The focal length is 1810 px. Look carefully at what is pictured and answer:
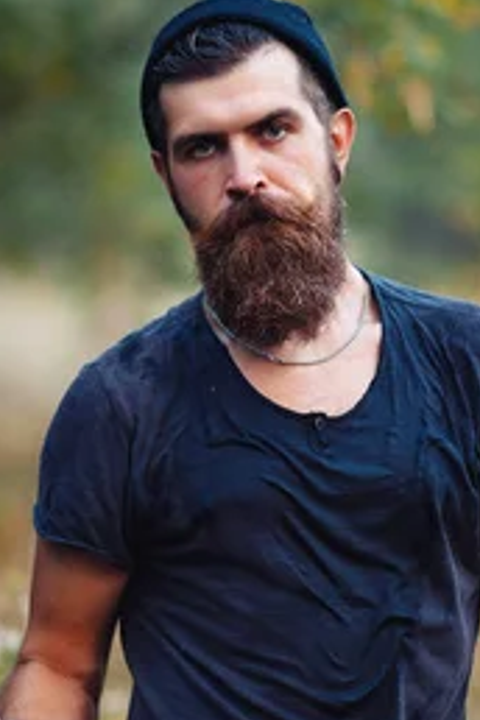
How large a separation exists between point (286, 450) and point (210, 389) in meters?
0.16

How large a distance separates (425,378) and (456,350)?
0.24 ft

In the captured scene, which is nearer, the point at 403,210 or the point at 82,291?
the point at 82,291

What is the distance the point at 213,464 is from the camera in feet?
8.50

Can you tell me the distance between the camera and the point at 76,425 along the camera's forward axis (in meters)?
2.64

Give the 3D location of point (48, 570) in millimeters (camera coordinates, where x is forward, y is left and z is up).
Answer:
(2685, 284, -313)

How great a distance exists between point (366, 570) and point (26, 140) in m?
9.10

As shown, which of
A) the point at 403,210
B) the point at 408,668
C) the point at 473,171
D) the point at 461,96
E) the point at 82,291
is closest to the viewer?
the point at 408,668

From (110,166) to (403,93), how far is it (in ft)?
12.1

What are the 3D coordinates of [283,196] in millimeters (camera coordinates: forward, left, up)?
(2759, -66, 247)

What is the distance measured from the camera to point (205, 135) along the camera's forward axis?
2768 millimetres

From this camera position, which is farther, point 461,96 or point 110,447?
point 461,96

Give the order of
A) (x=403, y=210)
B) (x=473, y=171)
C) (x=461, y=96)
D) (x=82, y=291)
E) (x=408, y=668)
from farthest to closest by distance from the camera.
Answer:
(x=403, y=210) → (x=82, y=291) → (x=473, y=171) → (x=461, y=96) → (x=408, y=668)

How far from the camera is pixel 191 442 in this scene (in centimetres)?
261

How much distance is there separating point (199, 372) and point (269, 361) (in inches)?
4.3

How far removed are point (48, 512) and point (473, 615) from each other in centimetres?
65

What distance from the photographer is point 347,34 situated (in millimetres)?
6754

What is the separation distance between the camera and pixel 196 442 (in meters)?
2.61

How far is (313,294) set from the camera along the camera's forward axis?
2.73 metres

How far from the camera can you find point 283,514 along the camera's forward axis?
256 cm

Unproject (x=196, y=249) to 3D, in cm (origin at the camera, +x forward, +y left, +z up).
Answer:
(281, 7, 17)

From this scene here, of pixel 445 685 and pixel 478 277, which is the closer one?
pixel 445 685

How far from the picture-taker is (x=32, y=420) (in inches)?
682
